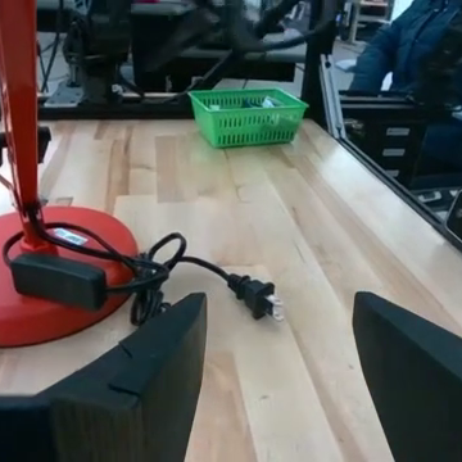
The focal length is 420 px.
Before I do anything, I need to know how wide the black plug-in charger block seen at (53, 277) is.
2.7 cm.
How far does the black plug-in charger block seen at (53, 277) extend at its longest?
6.1 cm.
Looking at this photo, what's the depth of the black plug-in charger block seen at (53, 277)?
24.9 cm.
